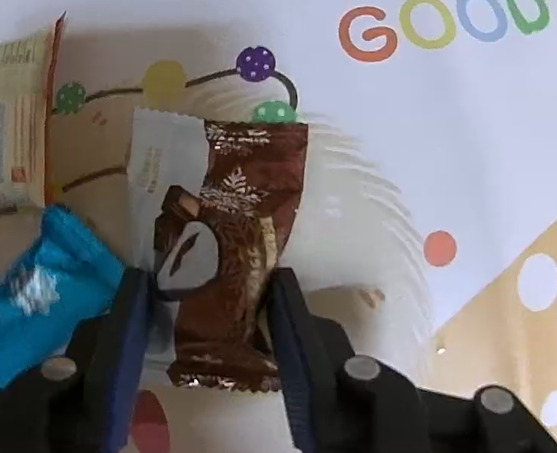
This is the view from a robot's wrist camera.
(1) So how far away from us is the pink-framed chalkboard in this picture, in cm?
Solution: Pink-framed chalkboard not found.
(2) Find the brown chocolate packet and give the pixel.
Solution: 228,238
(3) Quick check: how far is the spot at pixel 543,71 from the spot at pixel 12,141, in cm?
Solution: About 17.9 cm.
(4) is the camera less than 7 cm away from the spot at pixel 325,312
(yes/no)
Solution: No.
